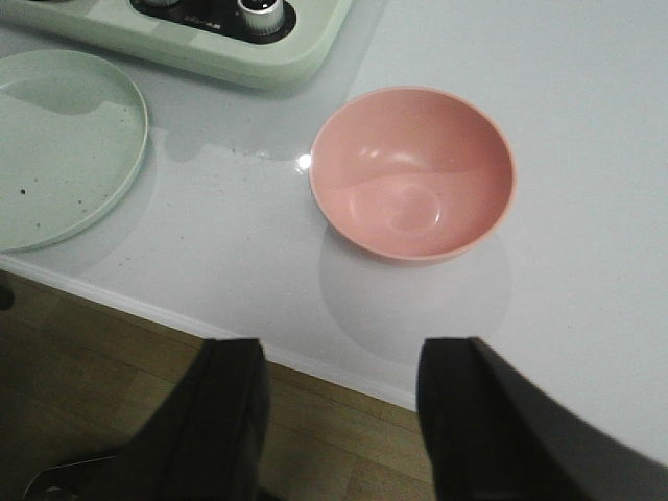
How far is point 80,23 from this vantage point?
404 mm

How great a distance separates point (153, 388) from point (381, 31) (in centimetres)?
90.7

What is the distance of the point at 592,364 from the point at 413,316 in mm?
117

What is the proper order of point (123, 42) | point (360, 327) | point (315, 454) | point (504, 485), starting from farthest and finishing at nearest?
point (315, 454), point (123, 42), point (360, 327), point (504, 485)

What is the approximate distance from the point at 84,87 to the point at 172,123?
0.084m

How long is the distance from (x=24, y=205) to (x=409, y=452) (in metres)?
0.873

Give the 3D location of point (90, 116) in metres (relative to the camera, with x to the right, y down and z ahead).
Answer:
(-0.195, -0.099, 0.421)

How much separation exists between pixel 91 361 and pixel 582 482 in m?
1.216

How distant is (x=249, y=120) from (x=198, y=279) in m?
0.142

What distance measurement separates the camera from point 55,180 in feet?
1.295

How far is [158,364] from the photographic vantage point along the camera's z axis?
1.115 meters

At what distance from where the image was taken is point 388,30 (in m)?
0.468

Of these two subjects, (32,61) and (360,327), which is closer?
(360,327)

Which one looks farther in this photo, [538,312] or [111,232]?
[111,232]

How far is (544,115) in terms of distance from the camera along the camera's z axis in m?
0.424

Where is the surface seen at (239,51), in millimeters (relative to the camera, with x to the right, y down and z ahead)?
(-67, -137, 378)

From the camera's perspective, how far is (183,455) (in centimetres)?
7.7

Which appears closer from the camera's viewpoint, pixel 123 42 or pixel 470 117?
pixel 470 117

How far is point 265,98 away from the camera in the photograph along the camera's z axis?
43.4 cm

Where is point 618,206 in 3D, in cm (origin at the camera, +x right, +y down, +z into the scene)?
(21.4, -2.4, 38.6)

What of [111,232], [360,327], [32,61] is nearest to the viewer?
[360,327]

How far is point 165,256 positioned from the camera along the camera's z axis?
37.2 centimetres

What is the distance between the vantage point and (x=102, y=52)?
45.7 cm
